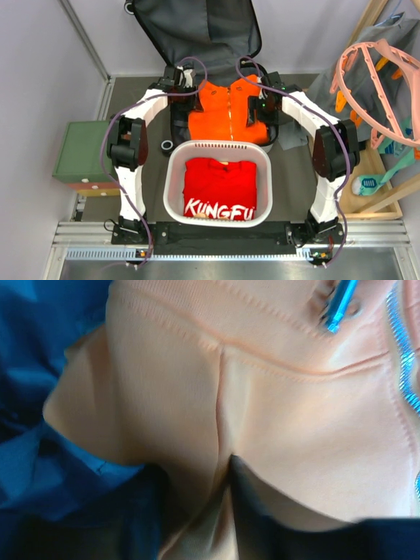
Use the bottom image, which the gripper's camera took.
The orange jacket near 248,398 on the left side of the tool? Nope.
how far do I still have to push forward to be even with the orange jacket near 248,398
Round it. 5 cm.
